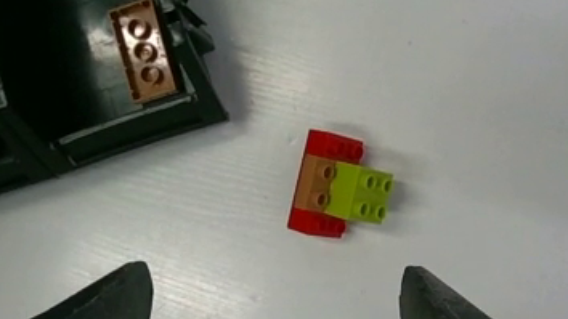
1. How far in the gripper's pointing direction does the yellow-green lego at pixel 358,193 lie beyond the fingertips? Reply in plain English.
Around 15.5 centimeters forward.
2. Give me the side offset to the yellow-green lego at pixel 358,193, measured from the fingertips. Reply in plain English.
My estimate is 4.1 centimeters to the right.
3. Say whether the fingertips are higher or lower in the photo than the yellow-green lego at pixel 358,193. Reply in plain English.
In the photo, the fingertips appear lower than the yellow-green lego at pixel 358,193.
